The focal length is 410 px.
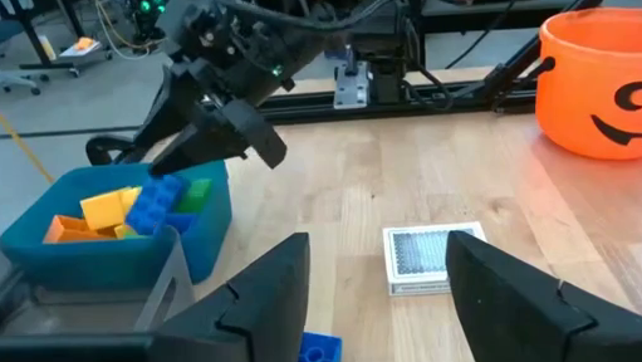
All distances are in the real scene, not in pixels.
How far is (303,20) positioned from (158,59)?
13.275ft

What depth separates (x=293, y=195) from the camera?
0.481 metres

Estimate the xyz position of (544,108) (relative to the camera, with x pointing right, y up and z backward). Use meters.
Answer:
(0.270, 0.087, -0.476)

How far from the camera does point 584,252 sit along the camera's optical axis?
353 millimetres

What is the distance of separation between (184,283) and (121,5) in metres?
4.801

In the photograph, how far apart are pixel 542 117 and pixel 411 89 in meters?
0.194

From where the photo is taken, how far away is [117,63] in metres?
3.914

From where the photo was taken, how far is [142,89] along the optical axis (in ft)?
10.764

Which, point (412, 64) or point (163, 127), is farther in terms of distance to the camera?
point (412, 64)

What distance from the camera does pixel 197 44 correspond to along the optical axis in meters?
0.313

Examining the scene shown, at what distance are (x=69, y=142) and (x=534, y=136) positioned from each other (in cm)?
287.1

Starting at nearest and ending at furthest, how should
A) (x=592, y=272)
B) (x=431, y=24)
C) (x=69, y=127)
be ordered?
(x=592, y=272), (x=431, y=24), (x=69, y=127)

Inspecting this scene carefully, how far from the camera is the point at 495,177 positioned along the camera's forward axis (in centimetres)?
45.8

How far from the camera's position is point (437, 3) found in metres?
0.869

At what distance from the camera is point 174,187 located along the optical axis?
0.402 metres

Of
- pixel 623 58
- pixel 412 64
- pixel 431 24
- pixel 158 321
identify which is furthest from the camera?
pixel 431 24

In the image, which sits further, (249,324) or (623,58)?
(623,58)

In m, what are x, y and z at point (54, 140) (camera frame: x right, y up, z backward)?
(-1.756, 0.270, -2.733)

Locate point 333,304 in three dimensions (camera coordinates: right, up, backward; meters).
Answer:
(0.011, -0.105, -0.346)

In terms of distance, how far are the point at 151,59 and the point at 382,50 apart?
12.743ft

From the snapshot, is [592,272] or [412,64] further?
[412,64]

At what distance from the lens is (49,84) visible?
11.976ft

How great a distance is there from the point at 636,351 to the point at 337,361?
26.2 centimetres
